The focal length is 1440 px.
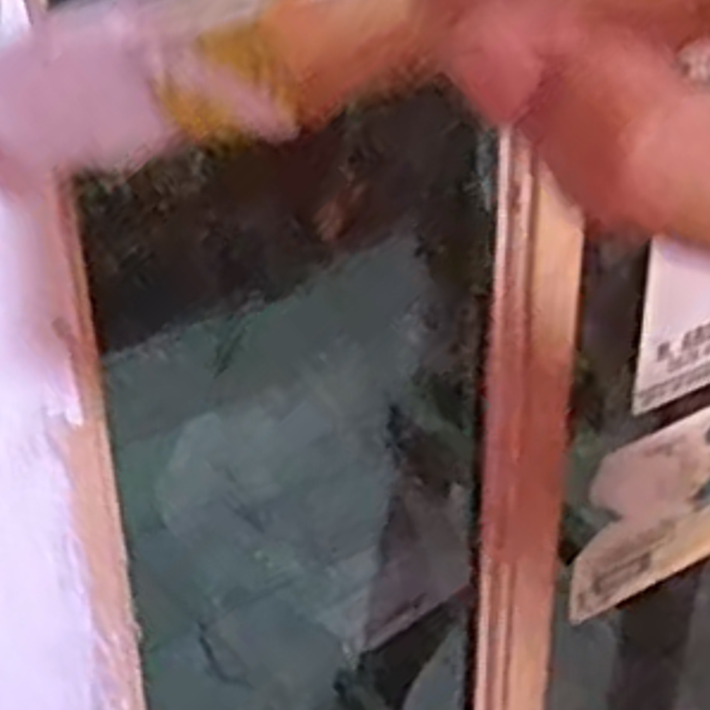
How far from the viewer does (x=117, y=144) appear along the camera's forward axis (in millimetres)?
264

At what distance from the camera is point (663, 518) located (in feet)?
1.72

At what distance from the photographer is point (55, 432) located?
0.33 meters

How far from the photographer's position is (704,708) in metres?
1.86

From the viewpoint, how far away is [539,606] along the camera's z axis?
1.561ft

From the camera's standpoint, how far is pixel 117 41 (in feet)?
0.82

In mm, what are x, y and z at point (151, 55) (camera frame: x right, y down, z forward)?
(-35, -50, 248)

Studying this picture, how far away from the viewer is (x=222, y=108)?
24.9 cm

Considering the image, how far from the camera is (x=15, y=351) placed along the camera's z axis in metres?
0.32

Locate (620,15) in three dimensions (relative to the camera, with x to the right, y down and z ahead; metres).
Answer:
(0.034, -0.044, 0.201)

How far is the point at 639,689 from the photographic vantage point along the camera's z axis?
6.047 ft
